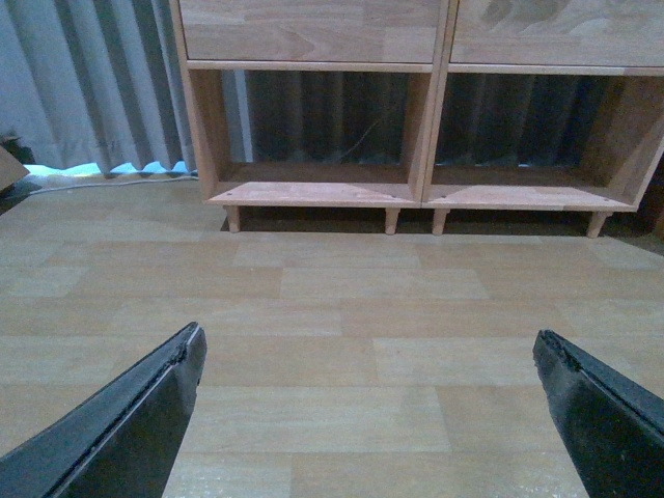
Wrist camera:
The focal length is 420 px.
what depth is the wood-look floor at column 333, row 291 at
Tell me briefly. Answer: It's about 96.4 centimeters away.
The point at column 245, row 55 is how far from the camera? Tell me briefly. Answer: That's 91.3 centimeters.
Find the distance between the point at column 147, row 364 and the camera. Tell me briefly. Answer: Its depth is about 8.2 centimeters.
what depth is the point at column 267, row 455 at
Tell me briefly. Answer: Looks like 62.2 centimeters.
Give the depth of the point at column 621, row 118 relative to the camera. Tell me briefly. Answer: Roughly 121.9 centimeters from the viewpoint.
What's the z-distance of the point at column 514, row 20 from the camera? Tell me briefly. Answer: Its depth is about 88.8 centimeters.
